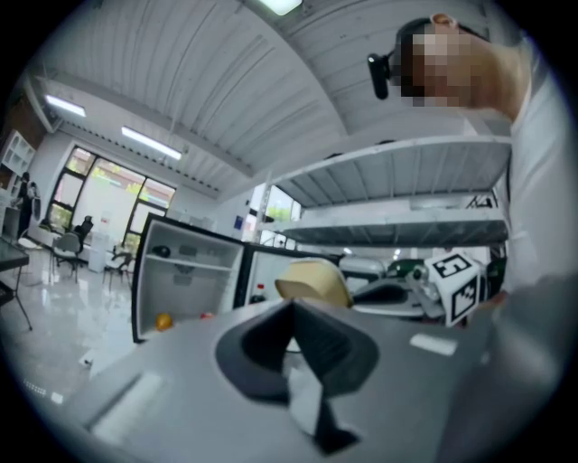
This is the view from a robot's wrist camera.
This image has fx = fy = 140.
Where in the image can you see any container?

(312, 280)

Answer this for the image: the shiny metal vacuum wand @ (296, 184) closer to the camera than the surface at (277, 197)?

Can't see any shiny metal vacuum wand

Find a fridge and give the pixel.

(185, 277)

